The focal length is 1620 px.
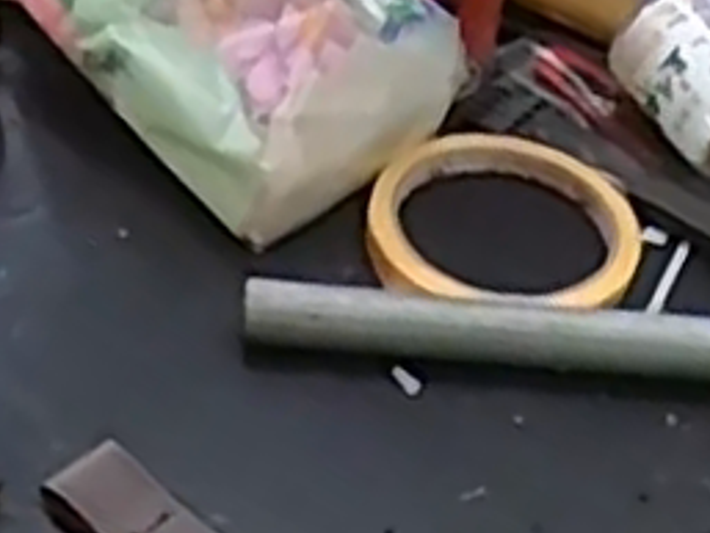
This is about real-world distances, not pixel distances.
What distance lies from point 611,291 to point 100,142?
0.189m

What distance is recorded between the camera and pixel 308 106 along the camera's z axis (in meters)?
0.515

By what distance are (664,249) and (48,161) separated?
0.220m

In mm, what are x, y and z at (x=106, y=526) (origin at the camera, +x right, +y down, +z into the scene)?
(-69, 72, 452)

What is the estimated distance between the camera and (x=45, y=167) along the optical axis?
571mm

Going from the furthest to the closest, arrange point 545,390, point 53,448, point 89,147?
point 89,147 > point 545,390 > point 53,448

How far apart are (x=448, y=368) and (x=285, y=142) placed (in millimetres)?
89

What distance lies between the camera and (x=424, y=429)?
50.1 cm

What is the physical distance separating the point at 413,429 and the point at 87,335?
107mm

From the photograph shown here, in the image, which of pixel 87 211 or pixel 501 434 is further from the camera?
pixel 87 211

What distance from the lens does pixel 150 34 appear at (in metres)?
0.554

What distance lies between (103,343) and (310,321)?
0.066 m

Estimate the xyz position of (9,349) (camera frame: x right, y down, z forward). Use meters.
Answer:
(-0.107, 0.026, 0.505)

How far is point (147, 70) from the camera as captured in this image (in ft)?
1.824

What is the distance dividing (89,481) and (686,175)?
0.268m

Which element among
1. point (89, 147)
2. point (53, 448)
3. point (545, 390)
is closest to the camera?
point (53, 448)

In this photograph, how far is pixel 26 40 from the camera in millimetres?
624

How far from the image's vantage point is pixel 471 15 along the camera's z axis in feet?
1.964

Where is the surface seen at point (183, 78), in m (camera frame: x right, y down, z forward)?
(-0.057, -0.063, 0.546)

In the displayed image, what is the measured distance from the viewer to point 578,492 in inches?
19.42

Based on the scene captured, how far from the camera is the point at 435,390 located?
0.512 metres

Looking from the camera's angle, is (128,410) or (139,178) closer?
(128,410)

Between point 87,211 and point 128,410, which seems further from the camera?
point 87,211
